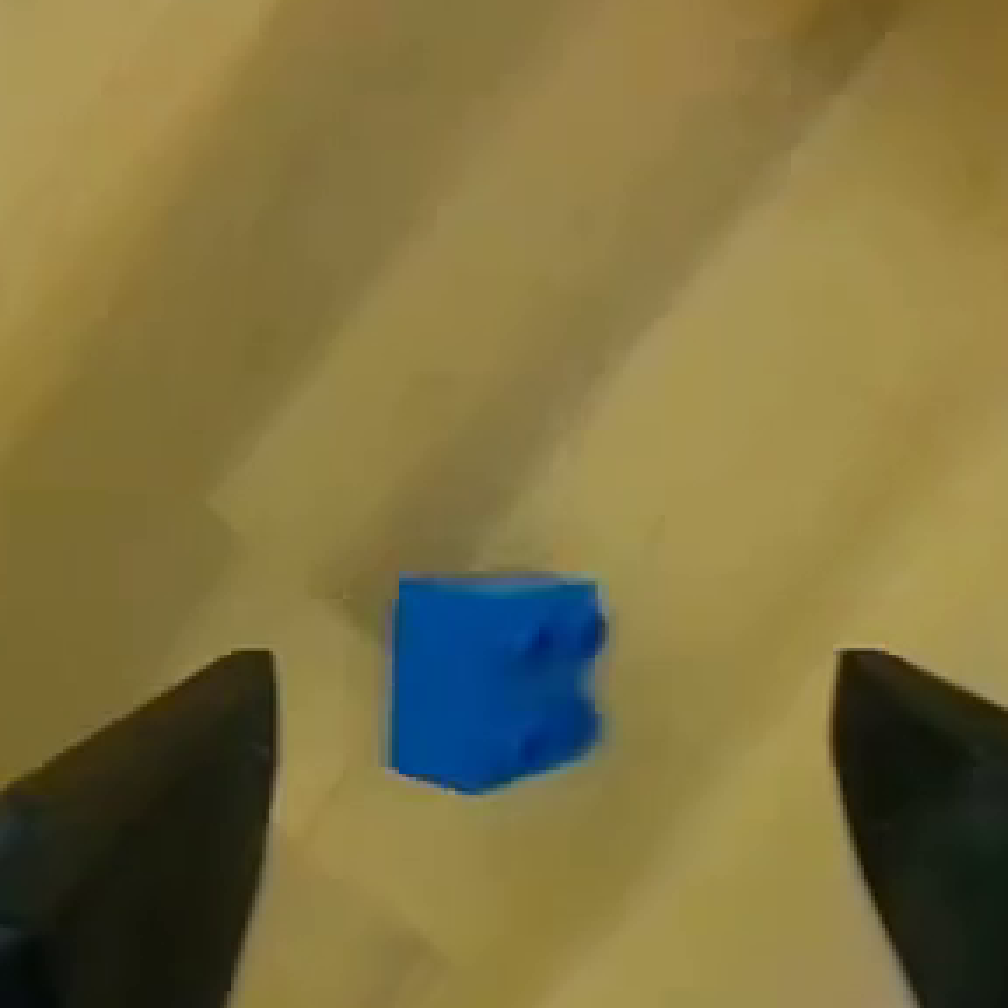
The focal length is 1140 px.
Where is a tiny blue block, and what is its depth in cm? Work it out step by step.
Location: (491, 684)
Edge pixels: (498, 575), (498, 789)
Apparent span = 789 - 575 = 214 px
Real span: about 3.5 cm
Depth = focal length * real span / apparent span = 1140 * 3.5 / 214 = 18.6 cm
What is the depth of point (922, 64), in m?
0.21
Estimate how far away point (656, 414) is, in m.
0.21
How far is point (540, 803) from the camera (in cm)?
21.6
